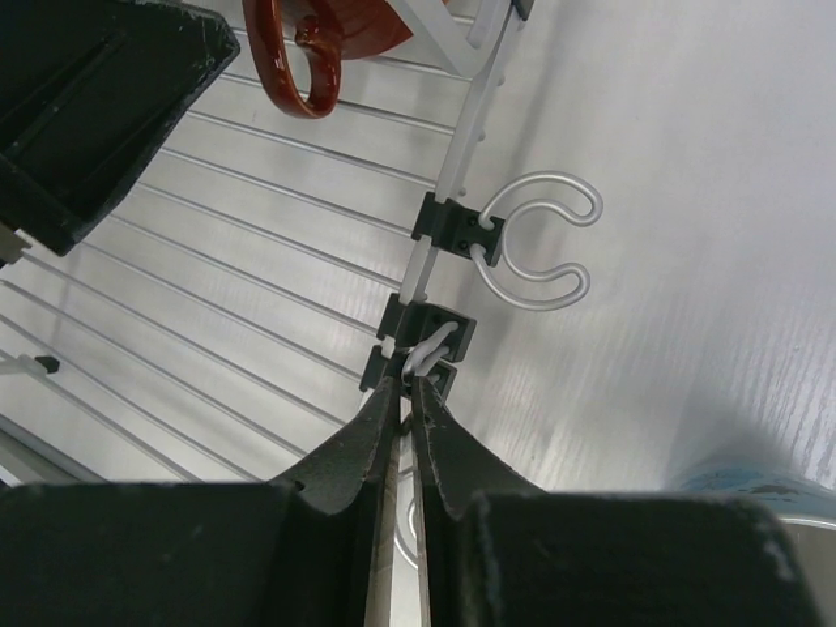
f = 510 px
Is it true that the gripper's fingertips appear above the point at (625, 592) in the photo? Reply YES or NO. YES
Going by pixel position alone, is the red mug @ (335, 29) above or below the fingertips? above
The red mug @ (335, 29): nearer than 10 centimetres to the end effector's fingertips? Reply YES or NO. NO
